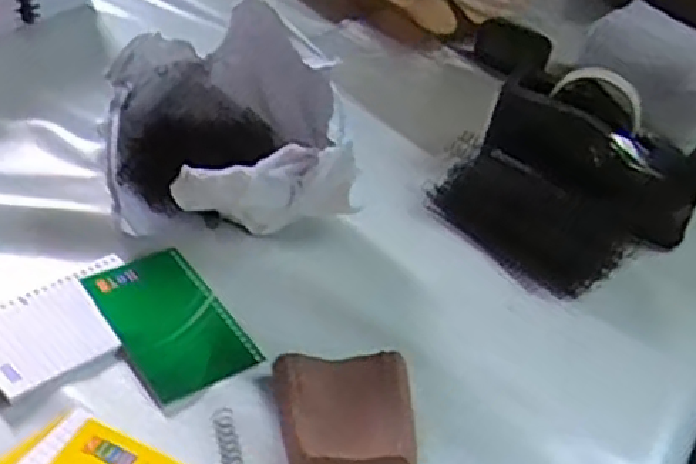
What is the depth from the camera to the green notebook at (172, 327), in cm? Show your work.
Edges: (136, 259), (211, 386)
Real span across the line of sight: about 10.4 cm
Span in pixels = sqrt((211 - 136)^2 + (386 - 259)^2) = 147 px
Focal length: about 800 px
Depth = focal length * real span / span in pixels = 800 * 10.4 / 147 = 56.6 cm
